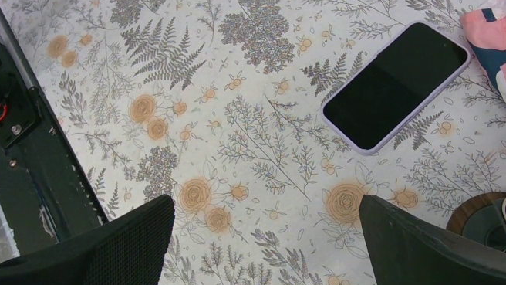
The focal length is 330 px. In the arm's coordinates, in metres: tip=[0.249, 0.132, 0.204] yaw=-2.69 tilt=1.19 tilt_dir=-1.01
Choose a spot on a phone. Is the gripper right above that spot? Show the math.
Phone: pixel (382, 96)
Where the gripper would land: (324, 236)
Gap right in the image ≈ 0.070 m
Gap up in the image ≈ 0.137 m
Image right, in the arm's axes = (cos(yaw), sin(yaw)) = (cos(-2.69), sin(-2.69)) = (-0.900, -0.436)
Image up, in the arm's axes = (-sin(yaw), cos(yaw)) = (0.436, -0.900)
Move = gap right × image right + gap up × image up = 0.070 × (-0.900, -0.436) + 0.137 × (0.436, -0.900) = (-0.003, -0.154) m
Goal = tip + move = (0.249, 0.132) + (-0.003, -0.154) = (0.246, -0.022) m
Distance to move = √((-0.003)² + (-0.154)²) = 0.154 m
Lined up (within 0.02 m)? 0.154 ≥ 0.02, so no
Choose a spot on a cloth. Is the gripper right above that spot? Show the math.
Cloth: pixel (190, 65)
Where the gripper would land: (324, 236)
Gap right in the image ≈ -0.163 m
Gap up in the image ≈ 0.225 m
Image right, in the arm's axes = (cos(yaw), sin(yaw)) = (cos(-2.69), sin(-2.69)) = (-0.900, -0.436)
Image up, in the arm's axes = (-sin(yaw), cos(yaw)) = (0.436, -0.900)
Move = gap right × image right + gap up × image up = -0.163 × (-0.900, -0.436) + 0.225 × (0.436, -0.900) = (0.245, -0.131) m
Goal = tip + move = (0.249, 0.132) + (0.245, -0.131) = (0.494, 0.001) m
Distance to move = √(0.245² + (-0.131)²) = 0.278 m
Lined up (within 0.02 m)? 0.278 ≥ 0.02, so no
